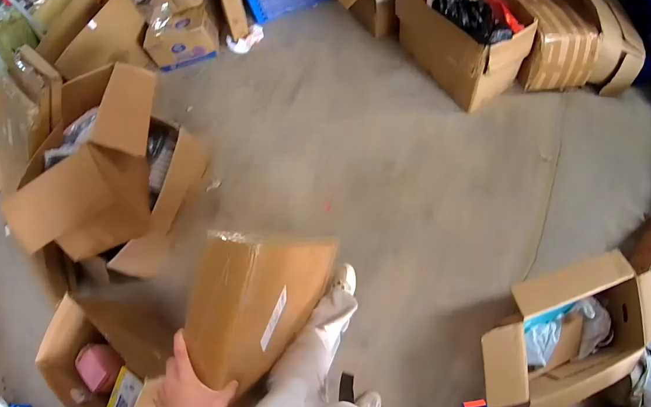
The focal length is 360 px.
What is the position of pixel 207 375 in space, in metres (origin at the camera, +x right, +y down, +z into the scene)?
(-0.167, 0.252, 0.457)

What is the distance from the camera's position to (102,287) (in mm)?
1259

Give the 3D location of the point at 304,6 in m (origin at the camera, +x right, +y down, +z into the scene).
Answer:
(-0.103, -1.129, 1.835)

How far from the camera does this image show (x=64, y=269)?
4.441ft

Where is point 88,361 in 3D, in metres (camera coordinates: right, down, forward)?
(-0.863, 0.595, 1.016)

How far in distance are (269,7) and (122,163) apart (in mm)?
1293

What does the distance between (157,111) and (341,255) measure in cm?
137.3

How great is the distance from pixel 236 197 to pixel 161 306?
59.5 centimetres

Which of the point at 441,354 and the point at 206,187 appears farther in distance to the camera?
the point at 206,187

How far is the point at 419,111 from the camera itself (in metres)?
1.571

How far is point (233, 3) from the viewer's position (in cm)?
158.3

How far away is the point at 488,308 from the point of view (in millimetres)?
1261

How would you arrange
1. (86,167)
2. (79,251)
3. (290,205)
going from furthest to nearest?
(290,205), (79,251), (86,167)

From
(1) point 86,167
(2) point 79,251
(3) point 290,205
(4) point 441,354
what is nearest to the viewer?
(1) point 86,167

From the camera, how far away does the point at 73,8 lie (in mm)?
1524

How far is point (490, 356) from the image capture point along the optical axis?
3.279 feet

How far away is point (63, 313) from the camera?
94.2cm

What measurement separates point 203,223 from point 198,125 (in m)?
0.570

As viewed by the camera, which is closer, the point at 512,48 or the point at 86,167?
the point at 86,167

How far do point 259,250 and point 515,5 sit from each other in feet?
4.479

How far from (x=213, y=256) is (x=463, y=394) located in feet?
3.891

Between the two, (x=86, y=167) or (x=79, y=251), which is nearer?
(x=86, y=167)

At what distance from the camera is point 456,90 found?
56.70 inches
